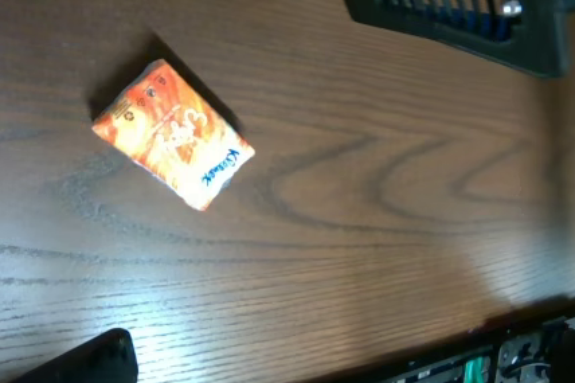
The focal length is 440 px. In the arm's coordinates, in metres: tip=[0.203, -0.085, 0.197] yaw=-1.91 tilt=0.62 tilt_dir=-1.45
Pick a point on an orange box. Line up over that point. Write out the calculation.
Orange box: pixel (160, 124)
Spot straight below the gripper: (154, 196)
Gap right in the picture ≈ 0.000 m
Gap up in the picture ≈ 0.045 m
Picture right, in the arm's axes = (cos(yaw), sin(yaw)) = (cos(-1.91), sin(-1.91)) = (-0.333, -0.943)
Picture up, in the arm's axes = (-sin(yaw), cos(yaw)) = (0.943, -0.333)
Move = gap right * picture right + gap up * picture up = 0.000 * (-0.333, -0.943) + 0.045 * (0.943, -0.333) = (0.042, -0.015) m
Target = tip + move = (0.203, -0.085) + (0.042, -0.015) = (0.245, -0.100) m
Length of the move = sqrt(0.042^2 + (-0.015)^2) = 0.045 m
Lined up already (within 0.02 m)? 0.045 >= 0.02, so no
